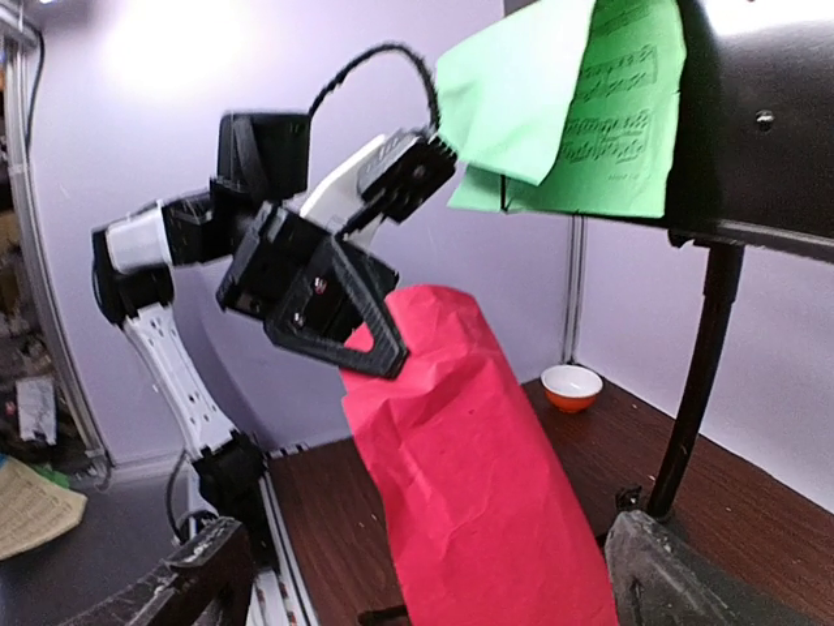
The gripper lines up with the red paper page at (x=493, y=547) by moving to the right.
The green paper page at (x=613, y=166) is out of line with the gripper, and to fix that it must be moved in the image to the left.
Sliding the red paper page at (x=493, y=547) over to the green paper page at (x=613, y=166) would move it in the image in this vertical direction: up.
